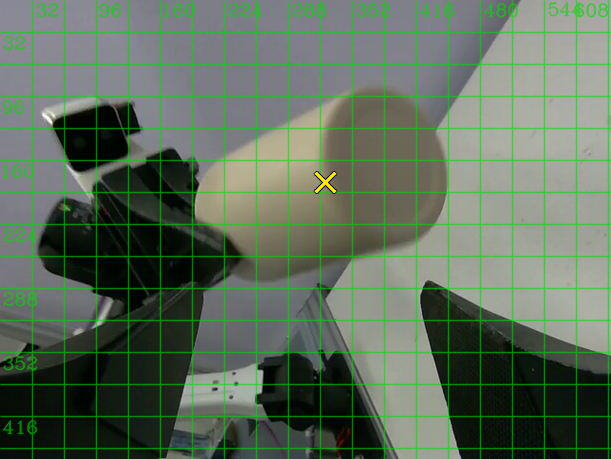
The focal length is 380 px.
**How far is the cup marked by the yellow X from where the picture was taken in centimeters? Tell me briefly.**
Looks like 13.8 cm.

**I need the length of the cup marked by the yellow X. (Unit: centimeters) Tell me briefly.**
Maybe 10.7 cm.

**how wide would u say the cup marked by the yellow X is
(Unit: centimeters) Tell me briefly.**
About 6.6 cm across.

